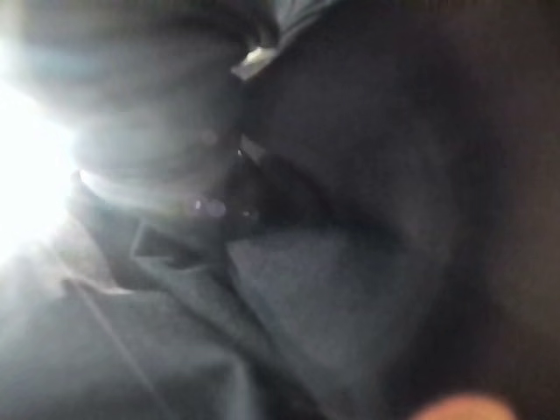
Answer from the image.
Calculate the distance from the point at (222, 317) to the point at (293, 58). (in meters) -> 0.067 meters.
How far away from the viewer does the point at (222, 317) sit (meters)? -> 0.066 meters.
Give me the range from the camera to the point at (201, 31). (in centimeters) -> 5.0 centimeters.
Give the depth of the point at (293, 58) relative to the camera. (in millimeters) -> 71 millimeters.
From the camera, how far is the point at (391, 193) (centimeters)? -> 6.8 centimeters.
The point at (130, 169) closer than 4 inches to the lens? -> Yes.
